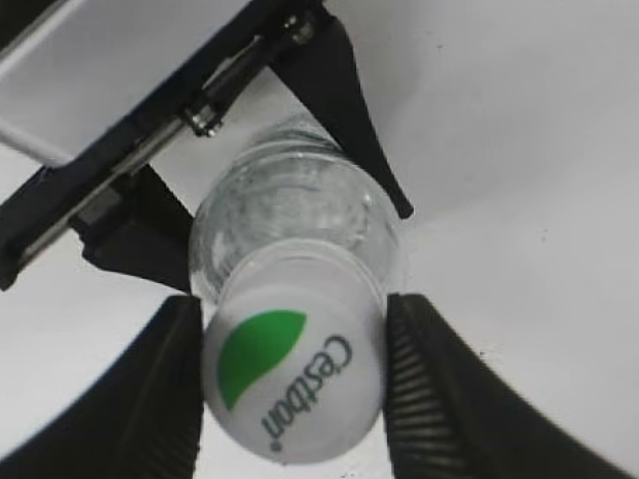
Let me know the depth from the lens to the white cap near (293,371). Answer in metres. It's roughly 0.111 meters from the lens.
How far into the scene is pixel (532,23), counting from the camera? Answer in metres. 0.281 meters or so.
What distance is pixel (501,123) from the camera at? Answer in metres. Approximately 0.290 meters.
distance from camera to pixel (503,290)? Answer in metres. Close to 0.306 meters.
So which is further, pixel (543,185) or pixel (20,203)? Pixel (543,185) is further.
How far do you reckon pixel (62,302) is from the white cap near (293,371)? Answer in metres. The distance is about 0.212 meters.
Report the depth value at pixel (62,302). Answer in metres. It's roughly 0.295 meters from the lens.
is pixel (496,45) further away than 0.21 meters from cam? yes
